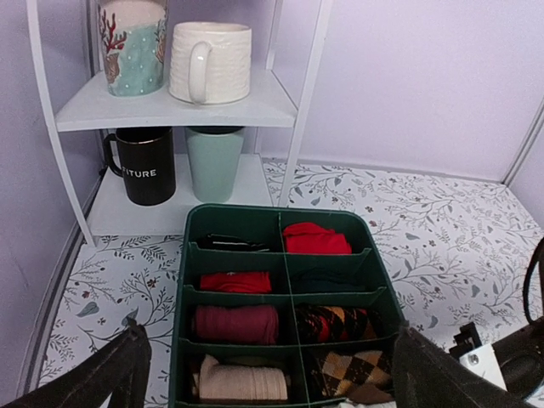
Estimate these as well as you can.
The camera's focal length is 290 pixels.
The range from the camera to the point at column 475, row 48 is 48.6 centimeters.
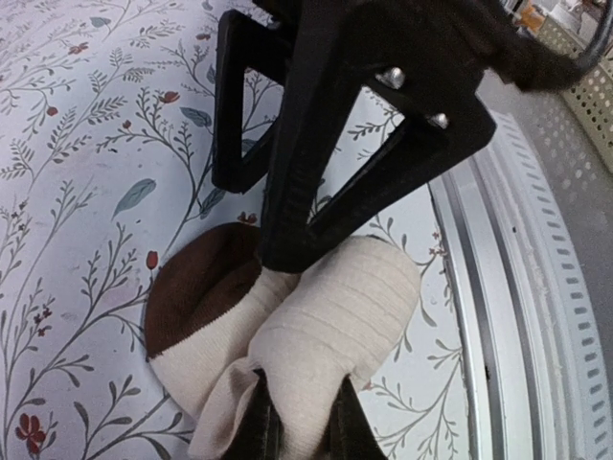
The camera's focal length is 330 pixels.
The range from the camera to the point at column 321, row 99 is 6.4 centimeters.
